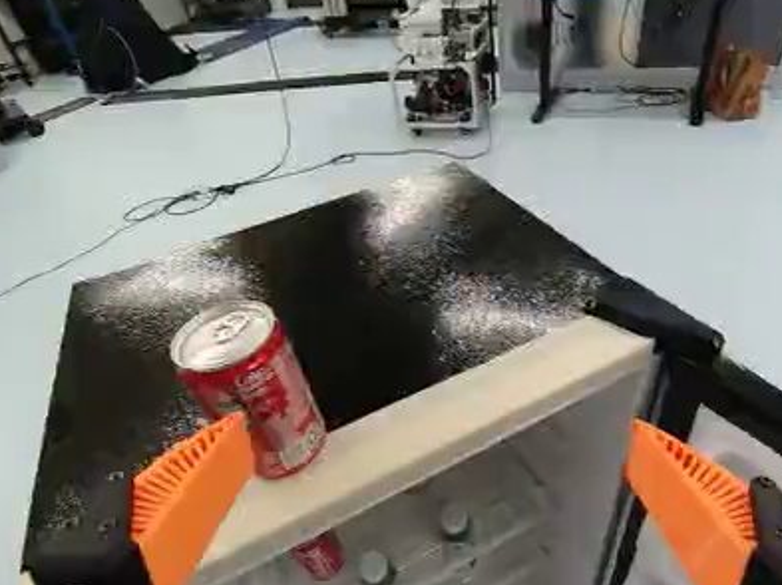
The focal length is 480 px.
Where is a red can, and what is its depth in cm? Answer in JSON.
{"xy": [233, 355], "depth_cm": 23.8}
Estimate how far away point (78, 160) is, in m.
3.246
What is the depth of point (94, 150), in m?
3.344
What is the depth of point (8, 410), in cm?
147.7
